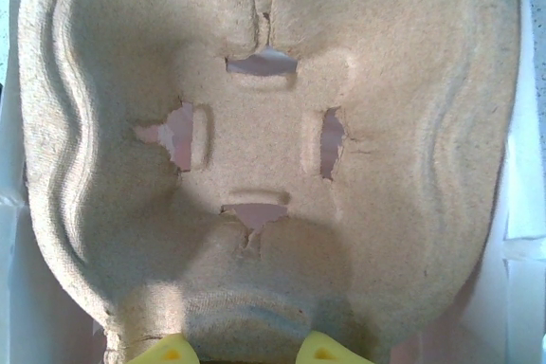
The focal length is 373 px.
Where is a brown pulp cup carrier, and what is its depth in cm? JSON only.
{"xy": [262, 159], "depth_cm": 11.8}
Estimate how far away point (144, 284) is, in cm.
9.3
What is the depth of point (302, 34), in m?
0.096
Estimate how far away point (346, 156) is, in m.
0.108
